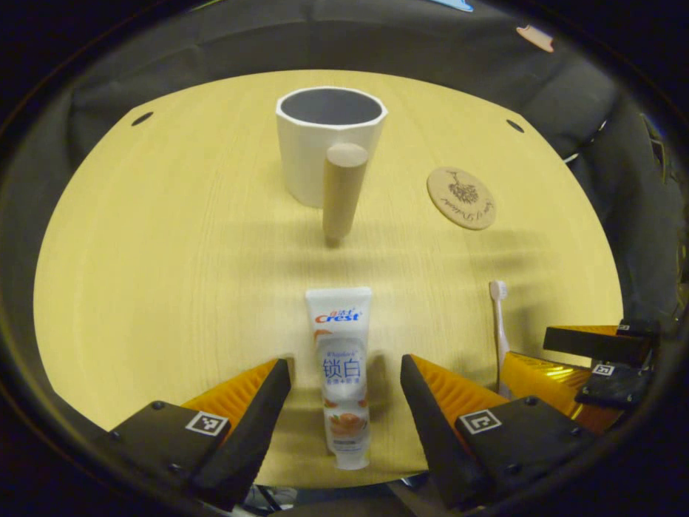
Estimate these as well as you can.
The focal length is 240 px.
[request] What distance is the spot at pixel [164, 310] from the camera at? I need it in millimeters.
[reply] 158 mm
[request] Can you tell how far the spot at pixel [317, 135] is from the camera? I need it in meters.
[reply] 0.131 m
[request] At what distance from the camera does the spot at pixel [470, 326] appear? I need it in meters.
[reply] 0.185 m
